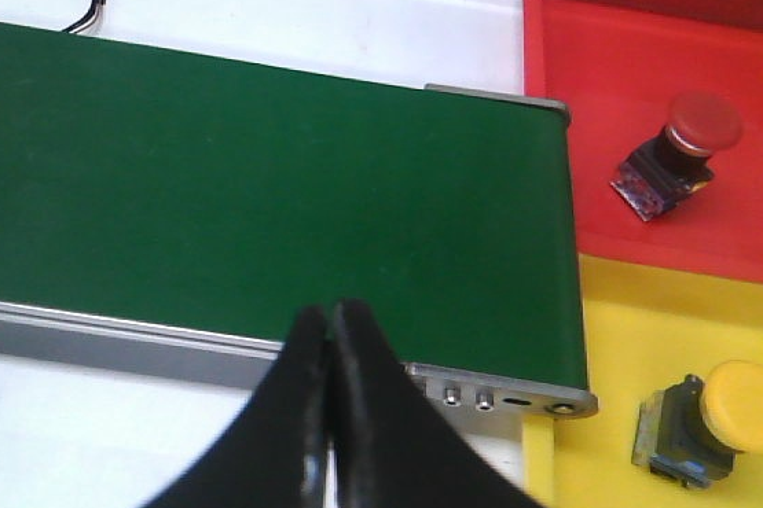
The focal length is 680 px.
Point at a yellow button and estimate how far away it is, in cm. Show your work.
Location: (738, 387)
Edges: (737, 361), (737, 449)
Apparent size = 449 - 361 = 88 px
True size: about 3.5 cm
Distance from the camera = focal length * true size / apparent size = 680 * 3.5 / 88 = 27.0 cm
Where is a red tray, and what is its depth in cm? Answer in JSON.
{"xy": [626, 30], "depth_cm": 50.0}
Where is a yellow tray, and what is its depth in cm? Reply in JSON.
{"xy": [659, 324], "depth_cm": 36.9}
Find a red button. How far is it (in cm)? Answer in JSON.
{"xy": [705, 120], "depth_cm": 35.5}
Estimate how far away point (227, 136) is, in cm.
33.1
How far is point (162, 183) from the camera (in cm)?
31.3
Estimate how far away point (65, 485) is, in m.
0.304
